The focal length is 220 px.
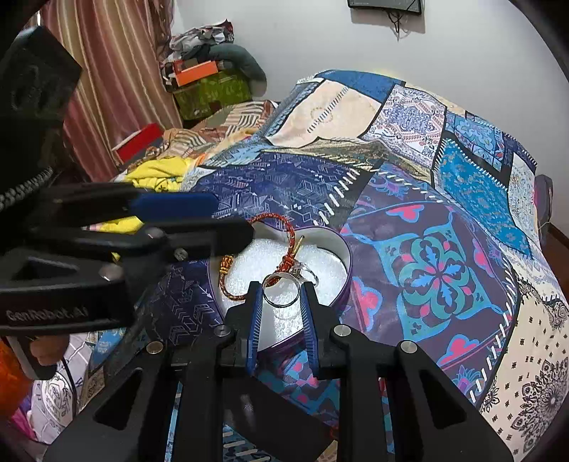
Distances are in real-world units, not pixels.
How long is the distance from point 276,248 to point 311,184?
8.3 cm

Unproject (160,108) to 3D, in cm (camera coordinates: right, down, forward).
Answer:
(-91.9, -99.8, 134.2)

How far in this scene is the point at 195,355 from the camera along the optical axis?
64 millimetres

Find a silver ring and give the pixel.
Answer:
(280, 290)

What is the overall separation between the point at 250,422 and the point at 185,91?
171.5cm

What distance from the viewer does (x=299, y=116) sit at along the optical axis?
433 millimetres

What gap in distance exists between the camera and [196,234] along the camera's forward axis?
86mm

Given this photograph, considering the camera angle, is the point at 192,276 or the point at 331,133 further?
the point at 331,133

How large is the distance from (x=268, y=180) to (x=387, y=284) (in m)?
0.15

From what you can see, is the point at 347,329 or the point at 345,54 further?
the point at 345,54

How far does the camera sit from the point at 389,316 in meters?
0.14

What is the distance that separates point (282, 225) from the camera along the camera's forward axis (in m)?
0.16

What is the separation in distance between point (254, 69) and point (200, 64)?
393mm

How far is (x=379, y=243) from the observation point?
16.4cm

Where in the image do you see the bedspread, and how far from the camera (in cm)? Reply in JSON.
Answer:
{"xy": [426, 269], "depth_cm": 14.0}

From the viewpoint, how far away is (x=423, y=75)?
74.3 cm

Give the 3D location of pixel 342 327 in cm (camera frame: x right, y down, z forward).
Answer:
(2.5, 3.6, 7.7)

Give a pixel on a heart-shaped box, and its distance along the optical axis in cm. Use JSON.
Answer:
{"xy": [343, 248], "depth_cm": 14.1}

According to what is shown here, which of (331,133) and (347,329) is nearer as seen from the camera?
(347,329)

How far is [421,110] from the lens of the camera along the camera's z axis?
1.338 ft
